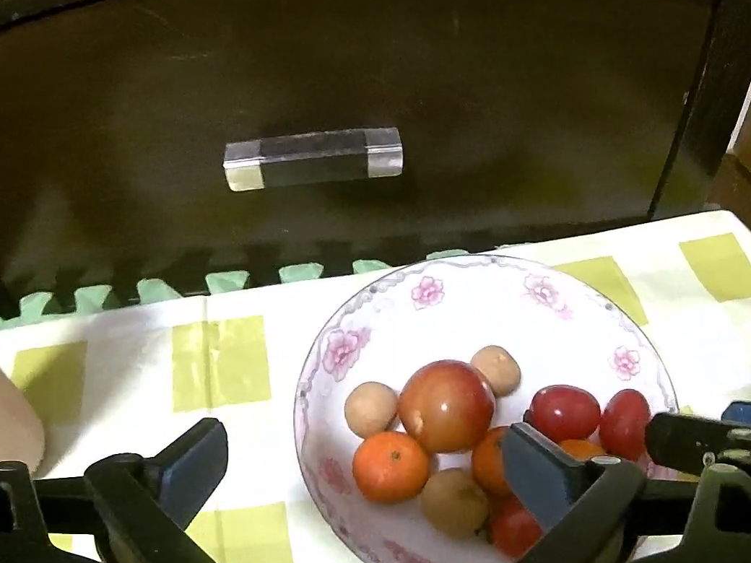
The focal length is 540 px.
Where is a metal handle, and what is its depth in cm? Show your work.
Location: (352, 152)
Opposite edges: (222, 167), (402, 149)
Apparent span = √((402 − 222)² + (167 − 149)²) = 181 px
Real span ≈ 9.0 cm
Depth = focal length × real span / apparent span = 540 × 9.0 / 181 = 26.9 cm
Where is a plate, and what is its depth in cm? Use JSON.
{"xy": [443, 309], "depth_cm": 29.0}
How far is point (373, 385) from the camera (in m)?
0.25
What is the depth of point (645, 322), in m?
0.29
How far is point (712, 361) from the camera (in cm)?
27.5
